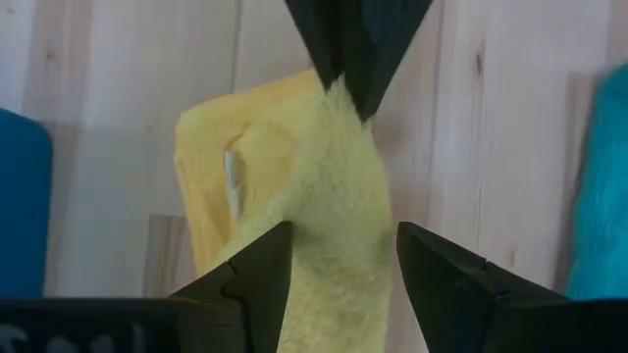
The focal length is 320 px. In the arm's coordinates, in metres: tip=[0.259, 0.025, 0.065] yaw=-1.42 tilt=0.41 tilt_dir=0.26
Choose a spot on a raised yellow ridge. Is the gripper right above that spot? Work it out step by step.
Raised yellow ridge: pixel (338, 186)
Where the gripper would land: (345, 232)
Error right in the picture ≈ -0.003 m
Error up in the picture ≈ 0.016 m
Picture right, in the arm's axes = (cos(yaw), sin(yaw)) = (cos(-1.42), sin(-1.42)) = (0.150, -0.989)
Picture up, in the arm's axes = (-sin(yaw), cos(yaw)) = (0.989, 0.150)
Move = error right × picture right + error up × picture up = -0.003 × (0.150, -0.989) + 0.016 × (0.989, 0.150) = (0.015, 0.005) m
New position = tip + move = (0.259, 0.025) + (0.015, 0.005) = (0.274, 0.030) m
Distance to move = √(0.015² + 0.005²) = 0.016 m
Lined up (within 0.02 m)? 0.016 < 0.02, so yes
